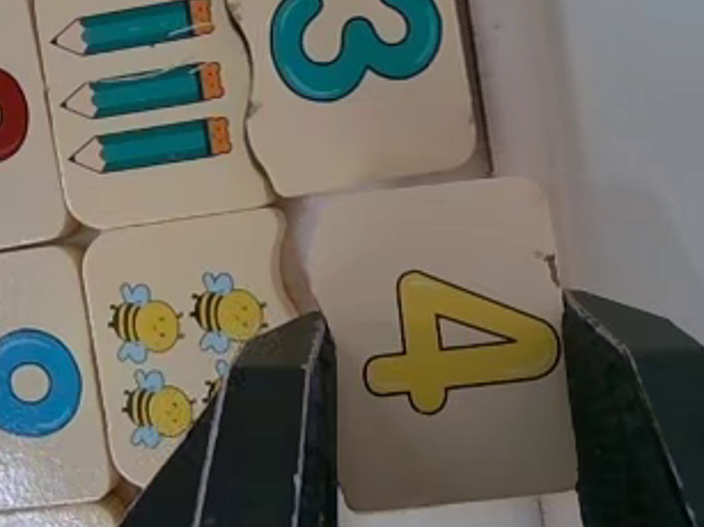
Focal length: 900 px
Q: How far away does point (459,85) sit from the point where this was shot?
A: ~111mm
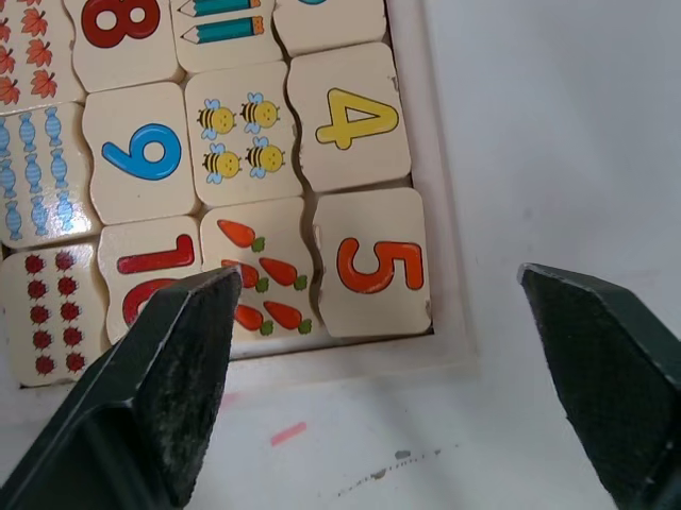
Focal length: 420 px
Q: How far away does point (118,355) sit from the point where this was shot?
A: ~62mm
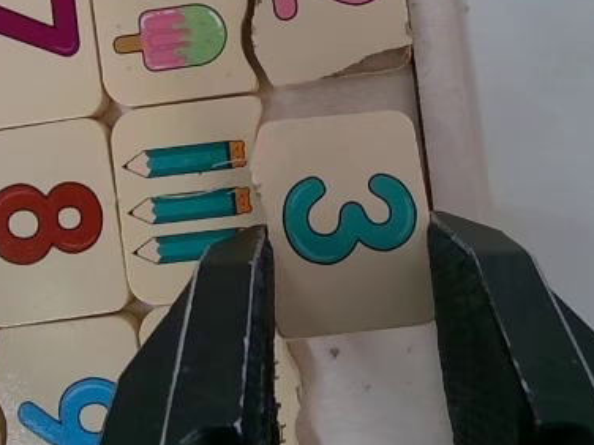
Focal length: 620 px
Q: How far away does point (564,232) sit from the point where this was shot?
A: ~115mm
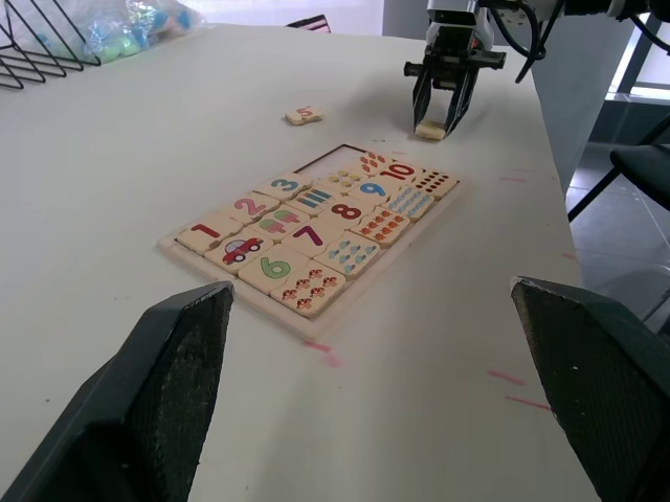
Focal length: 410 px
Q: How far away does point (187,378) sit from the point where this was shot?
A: ~72mm
